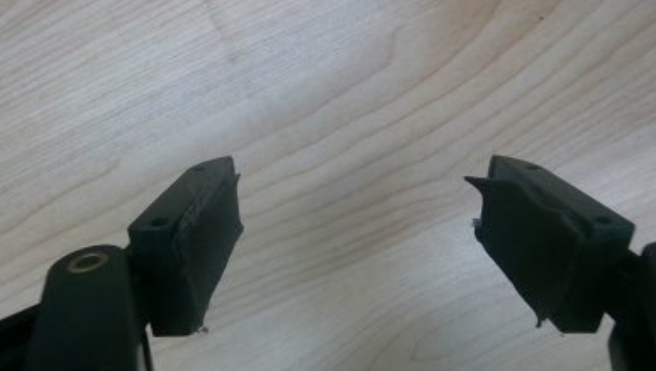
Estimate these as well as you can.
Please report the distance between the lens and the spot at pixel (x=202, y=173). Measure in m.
0.098
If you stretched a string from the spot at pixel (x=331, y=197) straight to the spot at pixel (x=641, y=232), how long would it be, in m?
0.134
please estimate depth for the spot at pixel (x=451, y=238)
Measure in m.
0.156
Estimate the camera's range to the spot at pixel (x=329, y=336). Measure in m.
0.156
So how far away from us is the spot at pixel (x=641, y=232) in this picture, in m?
0.154
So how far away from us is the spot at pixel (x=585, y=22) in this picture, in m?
0.159
